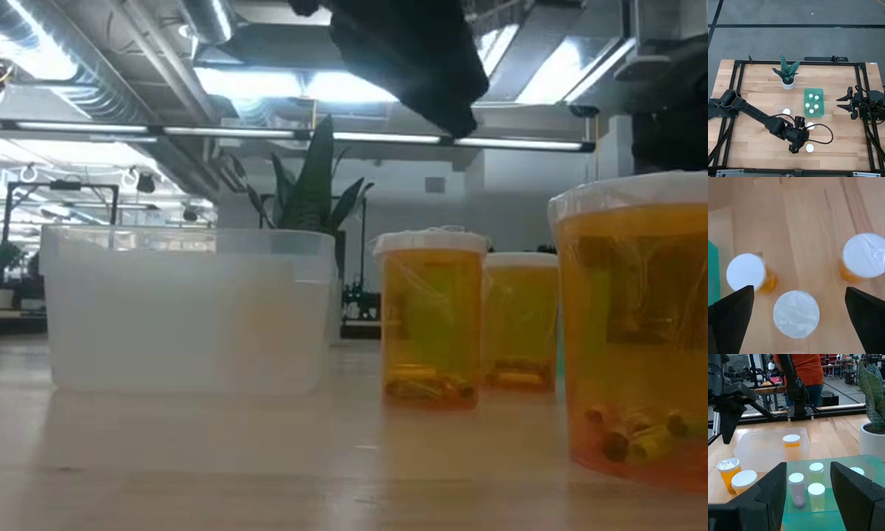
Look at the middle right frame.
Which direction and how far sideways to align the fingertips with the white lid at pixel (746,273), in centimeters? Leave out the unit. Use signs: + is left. +5
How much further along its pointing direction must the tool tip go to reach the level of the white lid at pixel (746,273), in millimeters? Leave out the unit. 71
